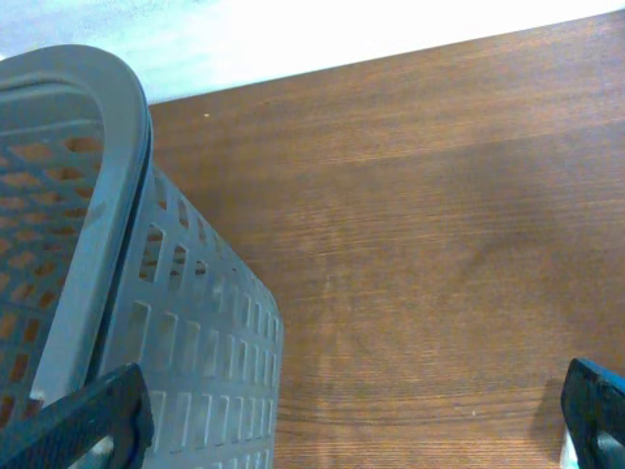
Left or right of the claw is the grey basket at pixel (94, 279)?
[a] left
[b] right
a
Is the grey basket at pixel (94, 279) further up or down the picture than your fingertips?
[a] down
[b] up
b
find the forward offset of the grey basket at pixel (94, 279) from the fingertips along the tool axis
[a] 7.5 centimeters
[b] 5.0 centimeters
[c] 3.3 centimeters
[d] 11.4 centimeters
b
